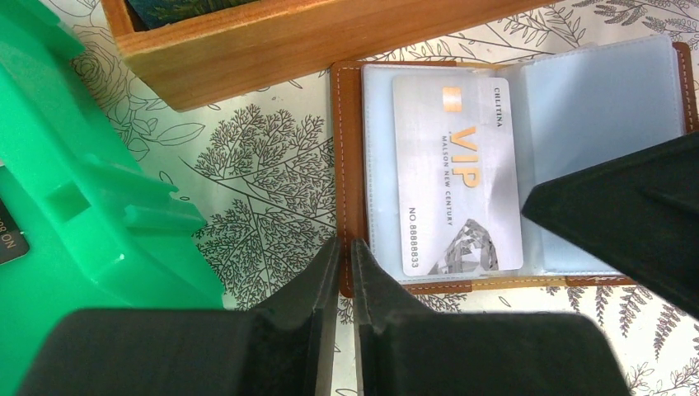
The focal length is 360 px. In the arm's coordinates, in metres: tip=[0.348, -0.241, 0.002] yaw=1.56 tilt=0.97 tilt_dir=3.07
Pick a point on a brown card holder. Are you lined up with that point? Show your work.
Brown card holder: pixel (345, 70)
Going straight down, the gripper lands at: (346, 246)
Error right in the image ~ -0.001 m
Error up in the image ~ 0.077 m
Image right, in the arm's axes = (cos(yaw), sin(yaw)) = (cos(1.56), sin(1.56)) = (0.011, 1.000)
Image up, in the arm's axes = (-sin(yaw), cos(yaw)) = (-1.000, 0.011)
Move = error right * image right + error up * image up = -0.001 * (0.011, 1.000) + 0.077 * (-1.000, 0.011) = (-0.077, 0.000) m
New position = tip + move = (0.348, -0.241) + (-0.077, 0.000) = (0.271, -0.241) m
Length of the move = sqrt((-0.077)**2 + 0.000**2) = 0.077 m
Lined up (within 0.02 m)? 0.077 >= 0.02, so no
